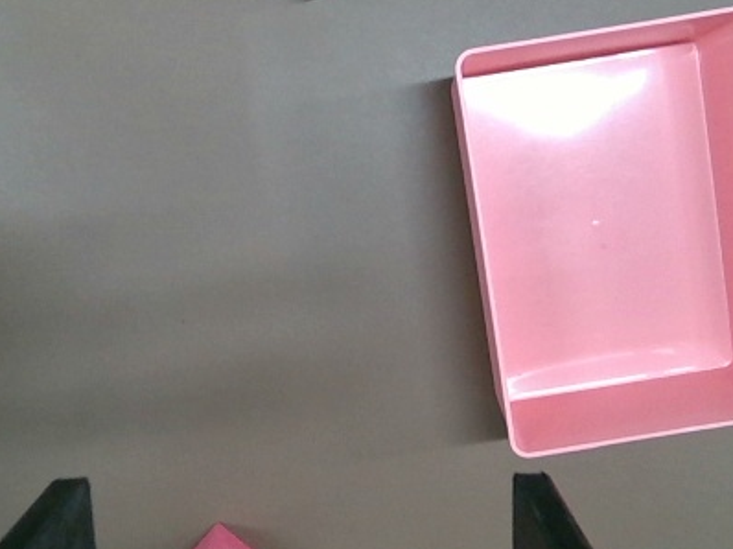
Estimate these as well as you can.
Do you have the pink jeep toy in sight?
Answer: no
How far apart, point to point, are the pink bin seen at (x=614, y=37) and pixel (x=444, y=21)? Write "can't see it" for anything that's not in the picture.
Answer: 15 cm
